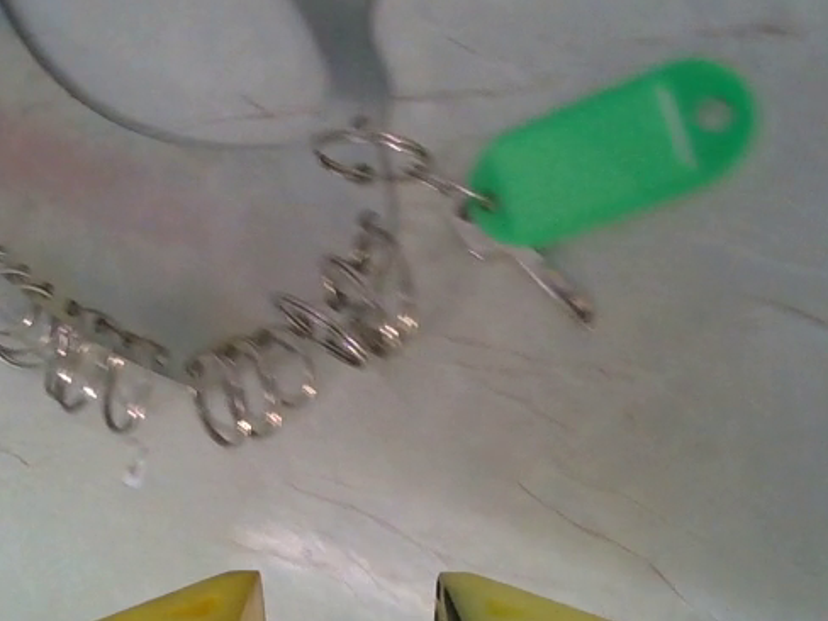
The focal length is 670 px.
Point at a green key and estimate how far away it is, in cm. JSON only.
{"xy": [599, 151], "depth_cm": 11.8}
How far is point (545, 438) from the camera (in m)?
0.13
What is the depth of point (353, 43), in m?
0.14
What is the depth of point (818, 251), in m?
0.11
